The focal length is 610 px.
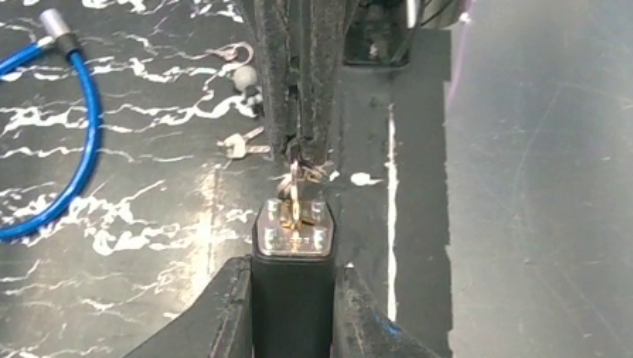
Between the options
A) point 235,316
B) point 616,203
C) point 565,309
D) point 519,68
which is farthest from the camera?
point 519,68

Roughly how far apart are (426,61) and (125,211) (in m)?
0.349

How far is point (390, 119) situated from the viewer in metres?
0.635

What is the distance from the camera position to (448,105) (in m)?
0.641

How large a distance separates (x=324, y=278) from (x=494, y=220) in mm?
497

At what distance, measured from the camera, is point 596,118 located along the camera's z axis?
638 mm

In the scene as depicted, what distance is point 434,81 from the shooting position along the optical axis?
2.141 ft

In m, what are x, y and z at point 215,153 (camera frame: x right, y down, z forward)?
(-0.101, -0.025, 0.617)

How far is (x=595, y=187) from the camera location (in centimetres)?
60.7

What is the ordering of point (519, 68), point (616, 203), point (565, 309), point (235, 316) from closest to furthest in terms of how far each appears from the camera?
point (235, 316) < point (565, 309) < point (616, 203) < point (519, 68)

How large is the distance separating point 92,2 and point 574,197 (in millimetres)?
555

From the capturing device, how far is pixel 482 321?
1.819 ft

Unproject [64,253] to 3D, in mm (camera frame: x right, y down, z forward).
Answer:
(-241, 72, 575)

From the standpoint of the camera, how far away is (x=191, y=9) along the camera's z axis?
0.685 metres

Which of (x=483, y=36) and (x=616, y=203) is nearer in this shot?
(x=616, y=203)

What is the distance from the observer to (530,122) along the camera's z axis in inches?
25.00

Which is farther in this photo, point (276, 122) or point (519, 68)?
point (519, 68)

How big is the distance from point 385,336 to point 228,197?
511mm

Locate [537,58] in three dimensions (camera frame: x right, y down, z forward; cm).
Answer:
(23.6, -12.8, 66.5)

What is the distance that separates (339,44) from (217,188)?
496mm

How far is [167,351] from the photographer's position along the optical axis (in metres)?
0.089

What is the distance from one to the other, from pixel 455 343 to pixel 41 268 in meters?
0.390

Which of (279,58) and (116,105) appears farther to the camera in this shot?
(116,105)
